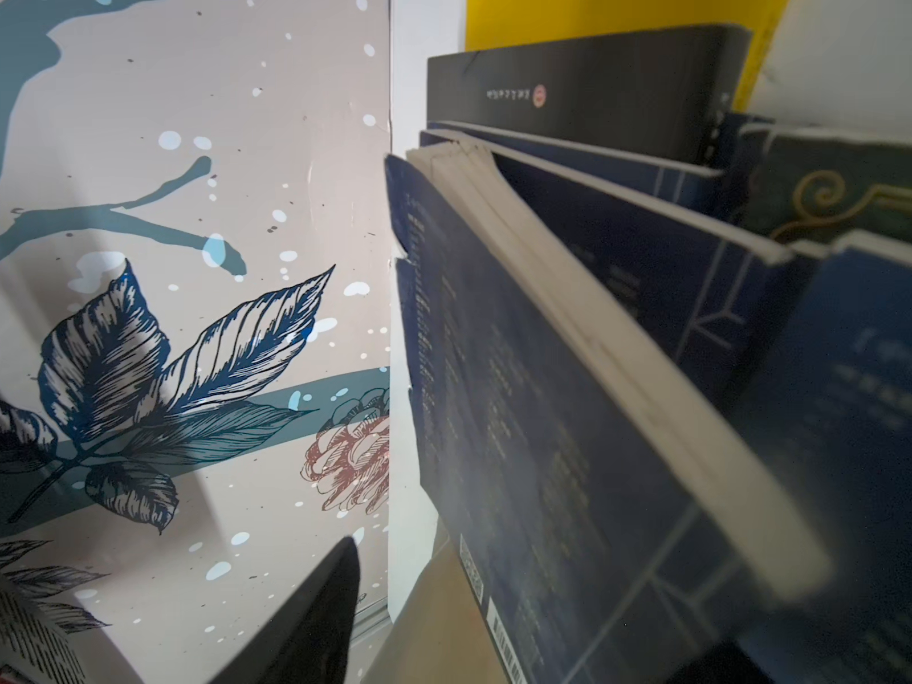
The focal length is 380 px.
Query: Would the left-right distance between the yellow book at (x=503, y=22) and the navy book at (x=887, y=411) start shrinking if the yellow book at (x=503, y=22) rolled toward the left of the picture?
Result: no
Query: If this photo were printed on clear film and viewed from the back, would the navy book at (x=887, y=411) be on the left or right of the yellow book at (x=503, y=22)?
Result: left
